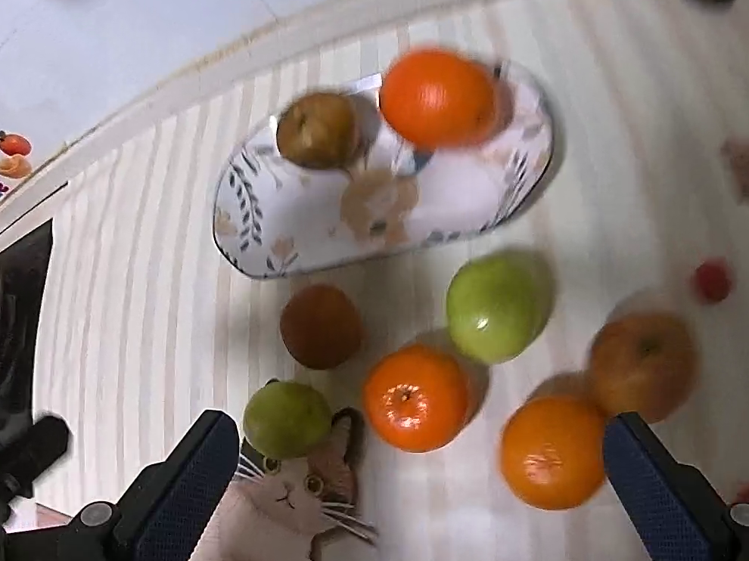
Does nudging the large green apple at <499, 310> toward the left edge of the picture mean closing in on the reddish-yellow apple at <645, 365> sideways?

no

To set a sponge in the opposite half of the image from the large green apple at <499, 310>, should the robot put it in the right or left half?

left

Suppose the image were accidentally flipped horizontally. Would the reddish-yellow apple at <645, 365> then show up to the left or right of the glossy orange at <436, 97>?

left

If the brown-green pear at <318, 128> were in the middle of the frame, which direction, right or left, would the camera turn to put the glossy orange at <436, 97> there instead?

right

